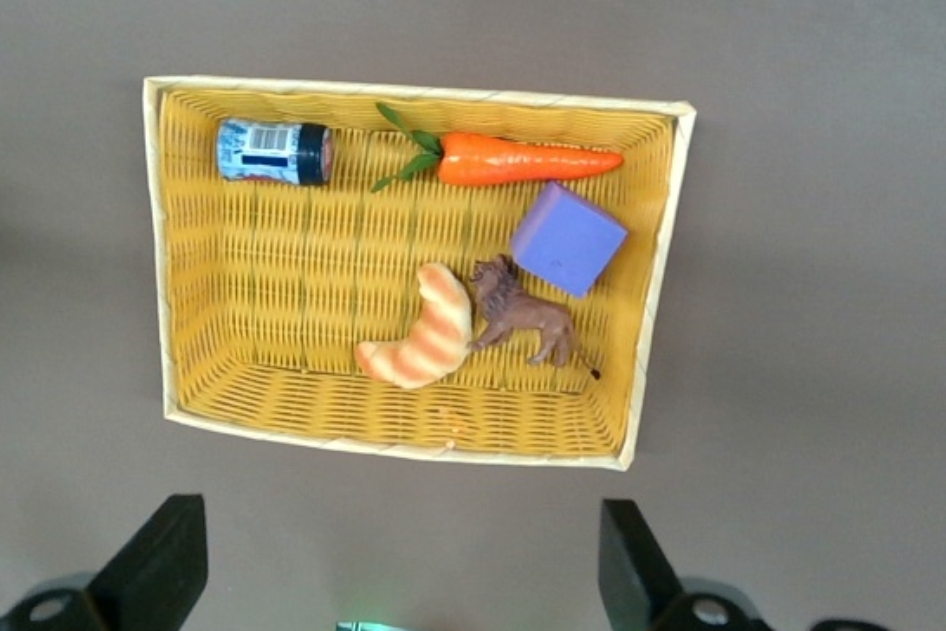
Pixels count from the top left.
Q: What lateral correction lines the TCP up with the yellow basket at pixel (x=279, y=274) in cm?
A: left 13.5 centimetres
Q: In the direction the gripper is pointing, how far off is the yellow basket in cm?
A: 41.5 centimetres
